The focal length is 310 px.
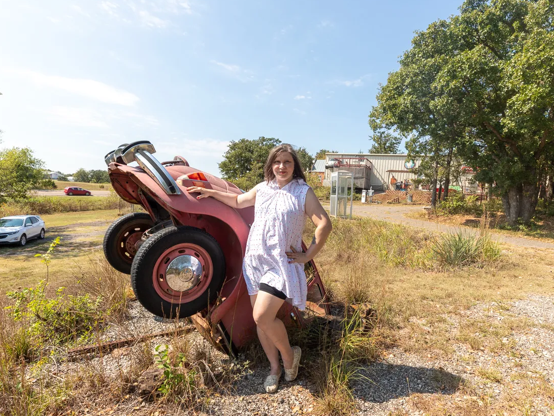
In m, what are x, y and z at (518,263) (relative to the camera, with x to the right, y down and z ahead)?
(5.16, 1.19, 6.45)

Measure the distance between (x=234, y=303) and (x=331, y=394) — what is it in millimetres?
960

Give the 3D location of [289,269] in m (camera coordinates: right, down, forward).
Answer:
(0.09, 0.43, 2.12)

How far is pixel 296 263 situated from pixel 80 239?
15732 mm

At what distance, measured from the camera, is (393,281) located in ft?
17.0

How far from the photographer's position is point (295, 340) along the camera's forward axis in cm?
282

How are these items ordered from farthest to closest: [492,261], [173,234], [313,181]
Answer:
1. [313,181]
2. [492,261]
3. [173,234]

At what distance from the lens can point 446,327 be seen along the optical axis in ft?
11.4

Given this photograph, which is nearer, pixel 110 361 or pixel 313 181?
pixel 110 361

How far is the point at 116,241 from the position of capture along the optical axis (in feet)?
11.1

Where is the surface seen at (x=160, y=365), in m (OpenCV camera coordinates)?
(-0.84, 1.14, 2.24)

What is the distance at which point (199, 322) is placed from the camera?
2.62 m

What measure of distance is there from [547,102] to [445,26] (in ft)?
21.9

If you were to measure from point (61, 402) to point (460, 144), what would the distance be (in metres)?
15.9

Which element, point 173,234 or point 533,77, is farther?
point 533,77

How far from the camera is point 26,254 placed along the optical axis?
12.4 metres

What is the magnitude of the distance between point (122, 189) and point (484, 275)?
5964 millimetres

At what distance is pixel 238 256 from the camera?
2.75m

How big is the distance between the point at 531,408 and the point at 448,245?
14.9 feet

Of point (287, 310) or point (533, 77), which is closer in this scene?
point (287, 310)

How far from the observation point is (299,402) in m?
2.24

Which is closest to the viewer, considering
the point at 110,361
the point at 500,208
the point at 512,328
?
the point at 110,361

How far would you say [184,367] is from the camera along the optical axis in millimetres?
2343
